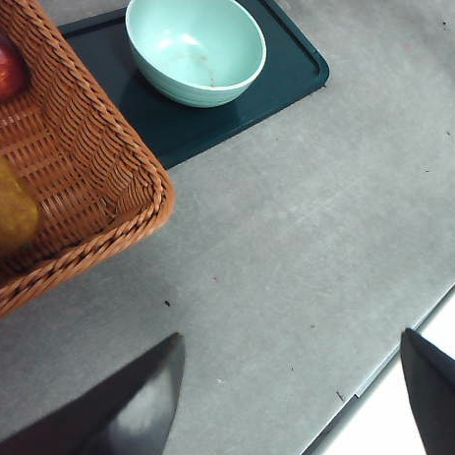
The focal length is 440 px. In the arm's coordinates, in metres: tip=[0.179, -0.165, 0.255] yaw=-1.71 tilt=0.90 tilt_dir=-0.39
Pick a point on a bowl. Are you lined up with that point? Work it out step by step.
Bowl: pixel (199, 49)
Spot straight below the gripper: (196, 429)
Gap right in the image ≈ -0.037 m
Gap up in the image ≈ 0.347 m
Image right, in the arm's axes = (cos(yaw), sin(yaw)) = (cos(-1.71), sin(-1.71)) = (-0.139, -0.990)
Image up, in the arm's axes = (-sin(yaw), cos(yaw)) = (0.990, -0.139)
Move = gap right × image right + gap up × image up = -0.037 × (-0.139, -0.990) + 0.347 × (0.990, -0.139) = (0.349, -0.012) m
Goal = tip + move = (0.179, -0.165) + (0.349, -0.012) = (0.528, -0.177) m
Distance to move = √(0.349² + (-0.012)²) = 0.349 m
Lined up (within 0.02 m)? 0.349 ≥ 0.02, so no
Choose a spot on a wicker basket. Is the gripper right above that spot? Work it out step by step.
Wicker basket: pixel (102, 191)
Spot straight below the gripper: (196, 429)
Gap right in the image ≈ -0.093 m
Gap up in the image ≈ 0.166 m
Image right, in the arm's axes = (cos(yaw), sin(yaw)) = (cos(-1.71), sin(-1.71)) = (-0.139, -0.990)
Image up, in the arm's axes = (-sin(yaw), cos(yaw)) = (0.990, -0.139)
Move = gap right × image right + gap up × image up = -0.093 × (-0.139, -0.990) + 0.166 × (0.990, -0.139) = (0.177, 0.069) m
Goal = tip + move = (0.179, -0.165) + (0.177, 0.069) = (0.356, -0.096) m
Distance to move = √(0.177² + 0.069²) = 0.190 m
Lined up (within 0.02 m)? 0.190 ≥ 0.02, so no
